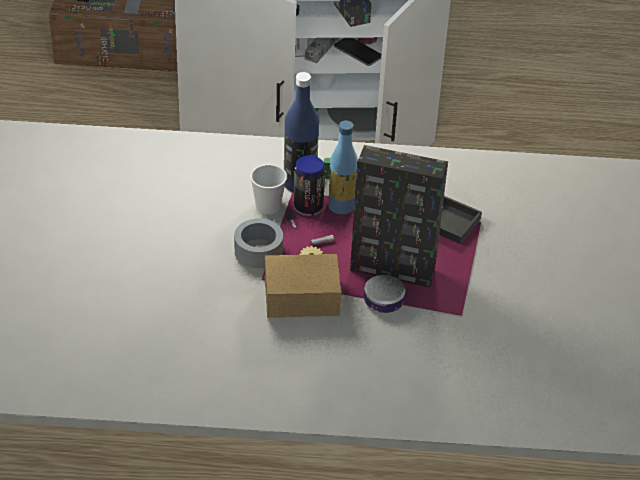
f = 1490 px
- The roll of tape — how wide is it in reality? I need it in feet.
- I'd put it at 0.3 ft.
- gripper aperture needed for the can at [384, 294]? I need it in feet.
- Approximately 0.3 ft.
- open gripper how much for the cup? I need it in feet.
- 0.2 ft
- Report the depth value at the jar. I need it in feet.
- Maybe 10.6 ft.
- How much jaw opening does the jar require? I need it in feet.
- I'd estimate 0.2 ft.
